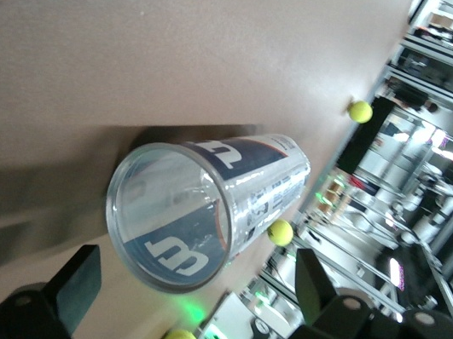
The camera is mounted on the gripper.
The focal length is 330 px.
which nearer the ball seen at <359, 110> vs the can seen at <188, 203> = can
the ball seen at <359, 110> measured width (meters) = 0.07
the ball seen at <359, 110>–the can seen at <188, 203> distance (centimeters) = 88
